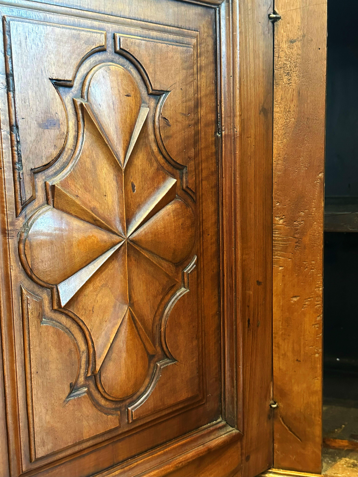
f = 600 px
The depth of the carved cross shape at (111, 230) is 64.5 centimeters.
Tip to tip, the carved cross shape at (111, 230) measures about 36.0 centimeters.
